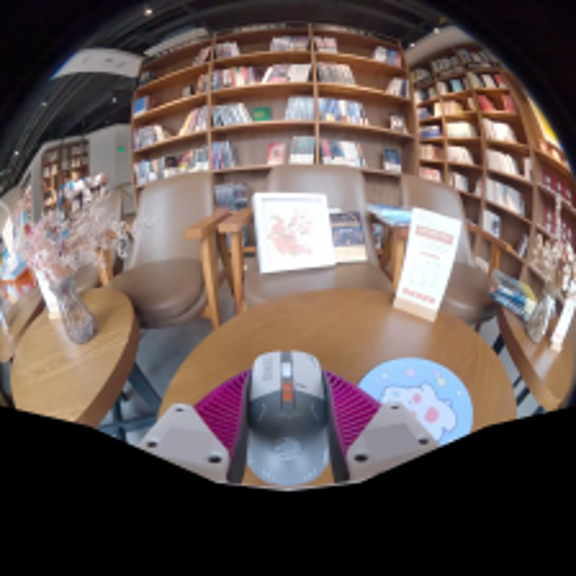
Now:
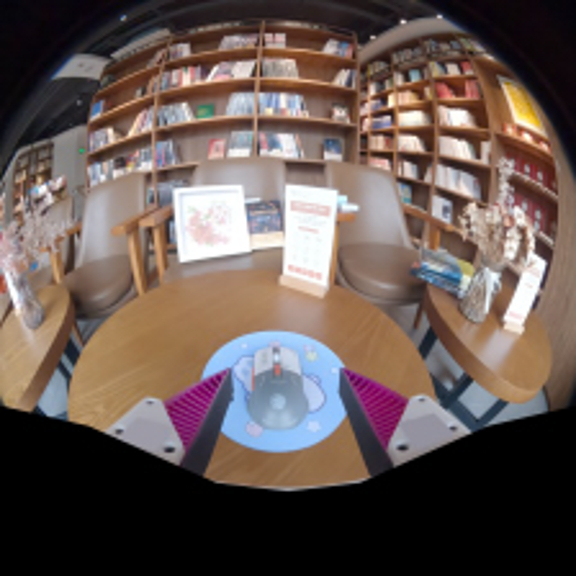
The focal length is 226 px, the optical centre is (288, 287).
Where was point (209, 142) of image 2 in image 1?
[268, 146]
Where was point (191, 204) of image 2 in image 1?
[273, 211]
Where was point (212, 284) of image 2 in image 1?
[323, 303]
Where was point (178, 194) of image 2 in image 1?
[260, 199]
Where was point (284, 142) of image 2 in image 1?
[346, 150]
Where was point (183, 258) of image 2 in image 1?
[266, 268]
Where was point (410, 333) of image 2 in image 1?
hidden
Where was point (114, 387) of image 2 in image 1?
hidden
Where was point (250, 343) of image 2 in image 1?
[389, 371]
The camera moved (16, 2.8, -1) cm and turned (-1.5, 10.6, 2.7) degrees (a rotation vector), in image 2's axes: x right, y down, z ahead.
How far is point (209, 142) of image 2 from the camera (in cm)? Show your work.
Match in image 1: (268, 146)
Lens distortion: too large to triangulate
Estimated depth ≈ 161.6 cm
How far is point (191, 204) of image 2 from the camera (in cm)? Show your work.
Match in image 1: (273, 211)
Lens distortion: too large to triangulate
Estimated depth ≈ 76.0 cm
